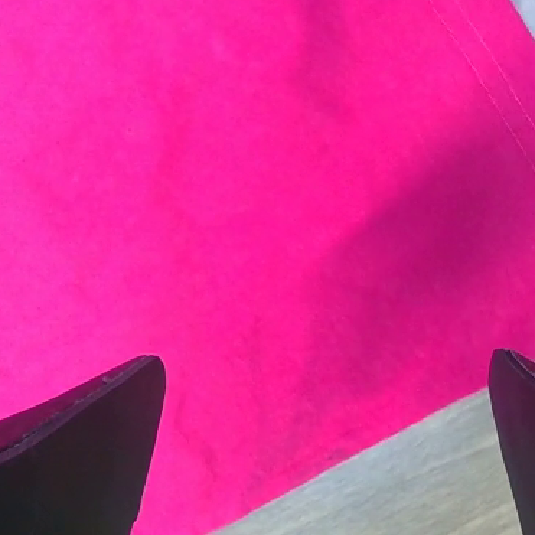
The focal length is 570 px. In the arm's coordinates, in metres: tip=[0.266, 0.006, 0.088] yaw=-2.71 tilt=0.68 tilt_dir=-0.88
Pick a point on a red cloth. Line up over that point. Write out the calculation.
Red cloth: at (294, 170)
Spot straight below the gripper: (367, 308)
Error right in the picture ≈ -0.025 m
Error up in the picture ≈ 0.050 m
Picture right, in the arm's axes = (cos(yaw), sin(yaw)) = (cos(-2.71), sin(-2.71)) = (-0.908, -0.418)
Picture up, in the arm's axes = (-sin(yaw), cos(yaw)) = (0.418, -0.908)
Move = error right × picture right + error up × picture up = -0.025 × (-0.908, -0.418) + 0.050 × (0.418, -0.908) = (0.044, -0.035) m
Target = tip + move = (0.266, 0.006) + (0.044, -0.035) = (0.310, -0.029) m
Length of the move = √(0.044² + (-0.035)²) = 0.056 m
Lined up before the move (within 0.02 m)? 0.056 ≥ 0.02, so no
